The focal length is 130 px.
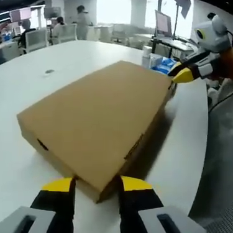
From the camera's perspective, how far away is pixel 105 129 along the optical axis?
145mm

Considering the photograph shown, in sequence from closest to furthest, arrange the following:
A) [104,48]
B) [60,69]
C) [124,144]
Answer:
1. [124,144]
2. [60,69]
3. [104,48]

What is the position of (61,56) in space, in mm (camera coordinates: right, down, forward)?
(-303, -344, 641)

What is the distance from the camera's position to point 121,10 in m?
3.636

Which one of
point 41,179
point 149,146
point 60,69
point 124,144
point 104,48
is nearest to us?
point 124,144

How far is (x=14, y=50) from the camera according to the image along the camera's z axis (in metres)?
1.920

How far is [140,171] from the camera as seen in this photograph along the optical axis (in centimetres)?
20.6

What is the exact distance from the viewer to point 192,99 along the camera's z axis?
41.9 cm

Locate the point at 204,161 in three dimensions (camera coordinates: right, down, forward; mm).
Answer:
(210, 101, 241)

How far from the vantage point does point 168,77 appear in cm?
28.4

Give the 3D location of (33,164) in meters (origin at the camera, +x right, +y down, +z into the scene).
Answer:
(-0.143, 0.085, 0.184)

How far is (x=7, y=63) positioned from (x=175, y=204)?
3.512 ft

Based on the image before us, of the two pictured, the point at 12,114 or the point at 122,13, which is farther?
the point at 122,13

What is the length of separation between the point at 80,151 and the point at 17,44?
318.2cm

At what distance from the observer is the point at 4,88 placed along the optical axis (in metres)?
0.370

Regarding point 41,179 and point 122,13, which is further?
point 122,13

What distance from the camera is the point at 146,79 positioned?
0.260m

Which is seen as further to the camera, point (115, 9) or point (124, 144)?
point (115, 9)

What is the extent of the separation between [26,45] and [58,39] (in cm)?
87.2

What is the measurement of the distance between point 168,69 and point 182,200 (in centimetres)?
46.4

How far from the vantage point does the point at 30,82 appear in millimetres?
401

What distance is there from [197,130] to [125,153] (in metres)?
0.269

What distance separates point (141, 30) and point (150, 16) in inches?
28.18
